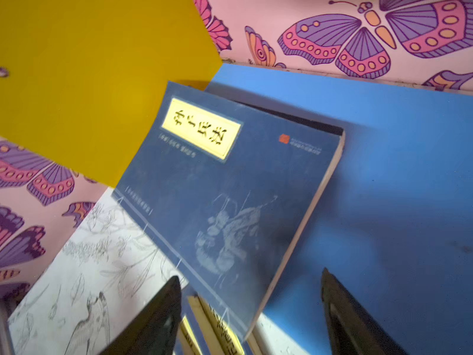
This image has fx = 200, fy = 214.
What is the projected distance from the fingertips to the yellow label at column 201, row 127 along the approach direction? Approx. 0.118 metres.
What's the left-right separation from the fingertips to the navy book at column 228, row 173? Left by 0.015 metres.
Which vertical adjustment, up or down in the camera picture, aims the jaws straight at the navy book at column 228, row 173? Up.
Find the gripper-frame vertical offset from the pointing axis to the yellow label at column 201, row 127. Up by 0.040 metres.
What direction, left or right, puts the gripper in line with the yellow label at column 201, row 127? Left.
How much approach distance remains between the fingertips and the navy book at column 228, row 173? Approx. 0.078 metres.
